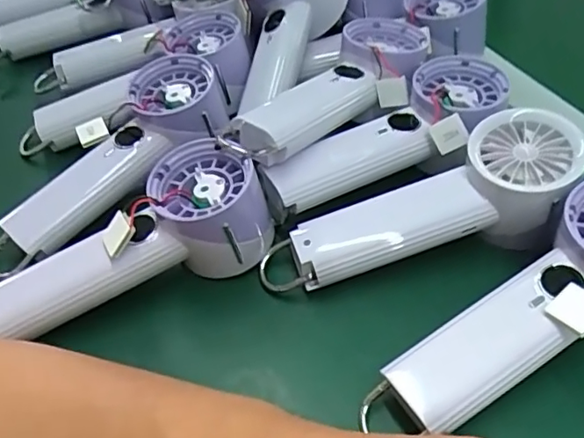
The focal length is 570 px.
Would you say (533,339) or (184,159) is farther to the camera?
(184,159)

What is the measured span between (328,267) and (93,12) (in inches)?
13.26

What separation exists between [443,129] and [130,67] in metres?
0.25

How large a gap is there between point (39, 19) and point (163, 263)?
343 mm

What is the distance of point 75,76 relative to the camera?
47.0 centimetres

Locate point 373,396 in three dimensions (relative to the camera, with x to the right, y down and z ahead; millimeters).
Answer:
(41, 88, 284)

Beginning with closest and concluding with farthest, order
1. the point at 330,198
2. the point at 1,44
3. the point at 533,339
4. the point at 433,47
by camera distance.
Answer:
the point at 533,339
the point at 330,198
the point at 433,47
the point at 1,44

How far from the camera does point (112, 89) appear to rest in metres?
0.45

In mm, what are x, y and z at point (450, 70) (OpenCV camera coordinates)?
(110, -103, 394)

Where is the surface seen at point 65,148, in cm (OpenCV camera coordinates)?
(-17.6, -5.5, 43.5)

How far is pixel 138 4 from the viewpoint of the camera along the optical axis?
0.50 m

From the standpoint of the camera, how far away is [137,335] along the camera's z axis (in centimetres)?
32.9

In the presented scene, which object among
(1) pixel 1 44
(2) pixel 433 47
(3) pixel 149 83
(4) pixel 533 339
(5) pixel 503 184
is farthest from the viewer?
(1) pixel 1 44

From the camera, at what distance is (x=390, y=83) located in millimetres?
395

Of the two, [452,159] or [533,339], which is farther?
[452,159]

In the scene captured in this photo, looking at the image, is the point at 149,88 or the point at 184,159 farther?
the point at 149,88

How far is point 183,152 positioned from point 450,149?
0.545 feet

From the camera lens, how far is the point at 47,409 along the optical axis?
227mm

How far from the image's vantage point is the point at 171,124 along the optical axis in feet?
1.26

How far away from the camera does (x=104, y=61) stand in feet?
1.55

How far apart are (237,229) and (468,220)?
0.436ft

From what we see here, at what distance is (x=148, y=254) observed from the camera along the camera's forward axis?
12.72 inches

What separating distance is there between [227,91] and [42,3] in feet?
0.78
